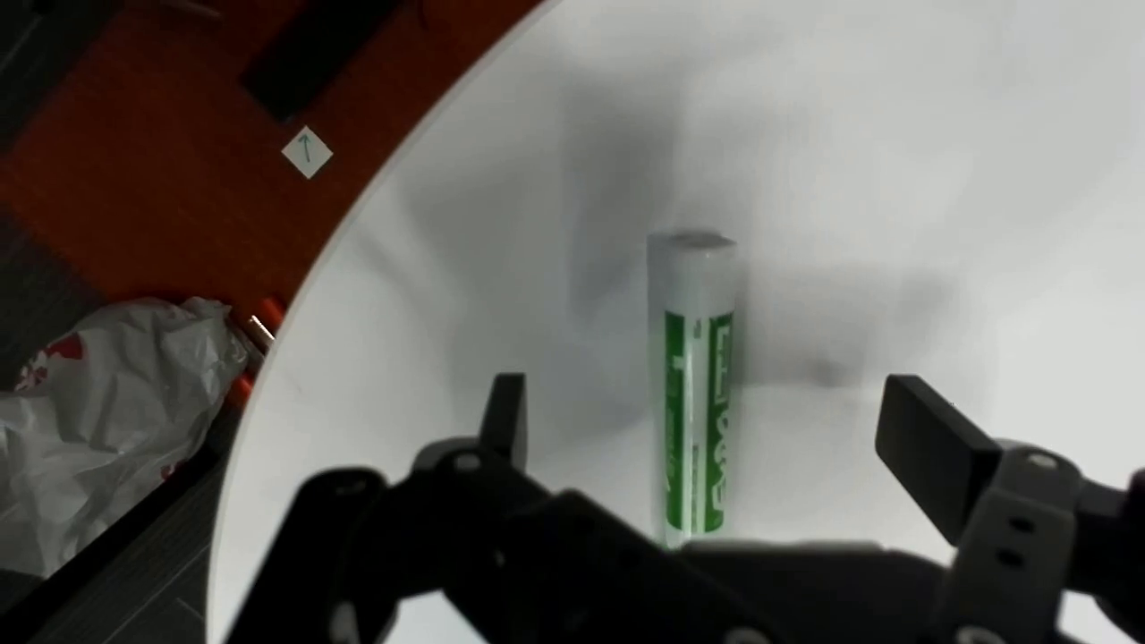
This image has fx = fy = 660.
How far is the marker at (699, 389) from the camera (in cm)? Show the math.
True span ≈ 2.1 cm
Endpoints: (653, 389), (731, 389)
Span in pixels = 731 − 653 = 78 px
Depth = focal length × true span / span in pixels = 660 × 2.1 / 78 = 17.8 cm
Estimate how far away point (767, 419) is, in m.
0.192
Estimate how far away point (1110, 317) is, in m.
0.180
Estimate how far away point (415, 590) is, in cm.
11.6
